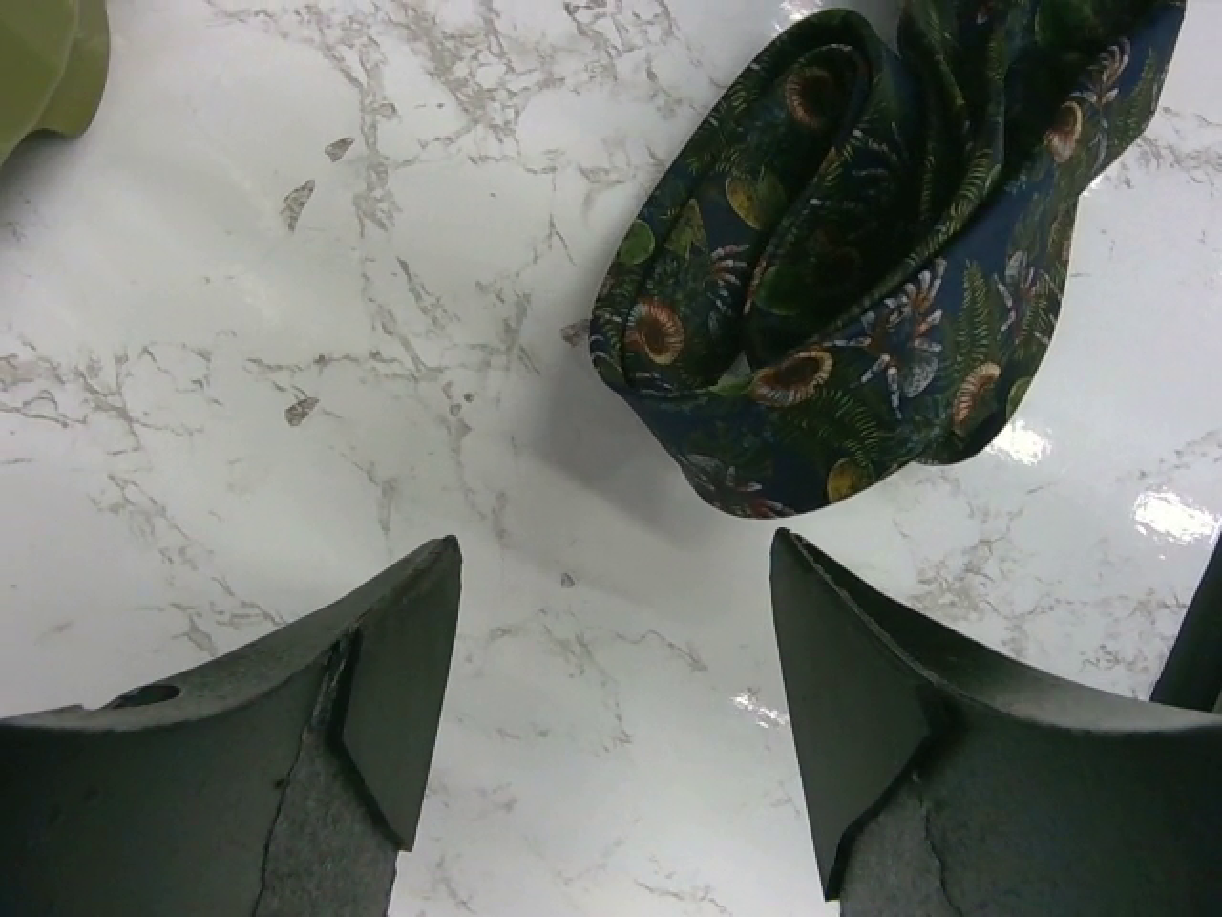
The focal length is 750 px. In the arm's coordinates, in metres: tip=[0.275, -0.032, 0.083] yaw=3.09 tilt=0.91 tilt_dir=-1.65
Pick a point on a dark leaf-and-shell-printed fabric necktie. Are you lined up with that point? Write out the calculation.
Dark leaf-and-shell-printed fabric necktie: pixel (757, 281)
Where the gripper would land if lowered straight down: (609, 532)
Error right in the picture ≈ 0.041 m
Error up in the picture ≈ 0.071 m
Picture right, in the arm's axes = (cos(yaw), sin(yaw)) = (cos(3.09), sin(3.09)) = (-0.999, 0.052)
Picture up, in the arm's axes = (-sin(yaw), cos(yaw)) = (-0.052, -0.999)
Move = error right × picture right + error up × picture up = 0.041 × (-0.999, 0.052) + 0.071 × (-0.052, -0.999) = (-0.045, -0.069) m
New position = tip + move = (0.275, -0.032) + (-0.045, -0.069) = (0.230, -0.101) m
Length of the move = √((-0.045)² + (-0.069)²) = 0.082 m
Lined up (within 0.02 m)? 0.082 ≥ 0.02, so no
